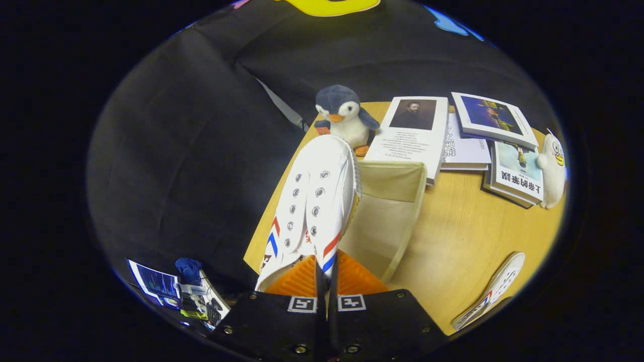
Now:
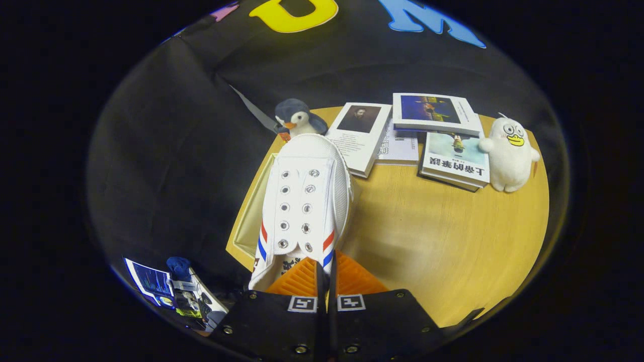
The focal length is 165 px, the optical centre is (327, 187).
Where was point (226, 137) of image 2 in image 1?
[247, 131]
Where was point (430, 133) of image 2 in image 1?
[498, 142]
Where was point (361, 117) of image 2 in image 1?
[417, 113]
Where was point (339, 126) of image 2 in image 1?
[392, 124]
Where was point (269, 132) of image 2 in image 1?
[296, 128]
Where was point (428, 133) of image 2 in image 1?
[496, 143]
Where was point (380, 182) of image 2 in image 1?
[443, 193]
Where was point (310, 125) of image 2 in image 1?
[359, 120]
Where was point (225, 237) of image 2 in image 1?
[244, 240]
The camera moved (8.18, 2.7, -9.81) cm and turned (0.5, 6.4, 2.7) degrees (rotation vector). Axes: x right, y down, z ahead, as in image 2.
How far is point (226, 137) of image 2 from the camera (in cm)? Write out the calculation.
Match in image 1: (247, 131)
Lens distortion: too large to triangulate
Depth ≈ 84.6 cm
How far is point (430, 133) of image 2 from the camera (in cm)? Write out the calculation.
Match in image 1: (498, 142)
Lens distortion: too large to triangulate
Depth ≈ 33.9 cm
